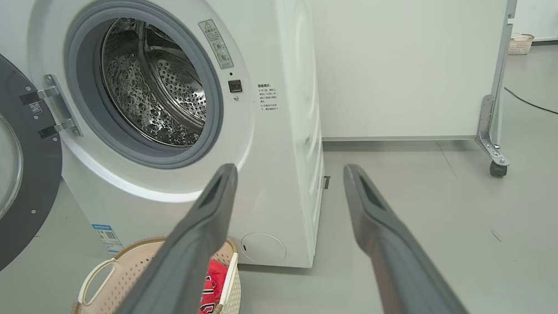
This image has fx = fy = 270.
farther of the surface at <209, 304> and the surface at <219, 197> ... the surface at <209, 304>
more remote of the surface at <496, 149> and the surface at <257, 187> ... the surface at <496, 149>
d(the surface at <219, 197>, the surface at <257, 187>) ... 41.3 centimetres
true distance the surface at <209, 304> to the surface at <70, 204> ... 84.6 centimetres
